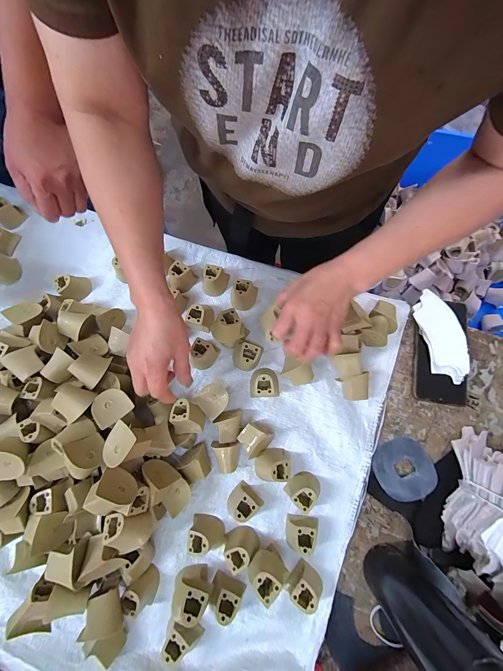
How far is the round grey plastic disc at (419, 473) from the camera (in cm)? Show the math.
Edges: (371, 469), (435, 469)
Real span ≈ 9.2 cm
Span in pixels = 435 - 371 = 64 px
Focal length ≈ 280 px
Depth = focal length · real span / span in pixels = 280 · 9.2 / 64 = 40.2 cm
